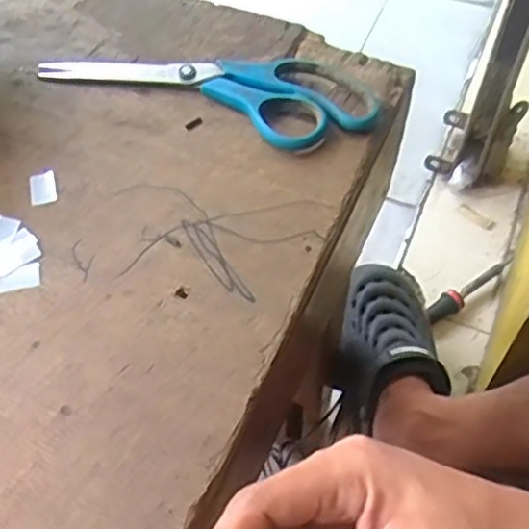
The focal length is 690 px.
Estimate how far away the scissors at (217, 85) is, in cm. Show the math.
Edges: (38, 63), (370, 129)
Physical size parallel to the image plane ≈ 22.7 cm
Apparent size = √((370 - 38)² + (129 - 63)²) = 338 px
Depth = focal length × physical size / apparent size = 690 × 22.7 / 338 = 46.3 cm
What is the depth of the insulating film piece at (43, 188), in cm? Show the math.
Edges: (44, 172), (44, 205)
Physical size parallel to the image plane ≈ 2.1 cm
Apparent size = 205 - 172 = 33 px
Depth = focal length × physical size / apparent size = 690 × 2.1 / 33 = 43.9 cm
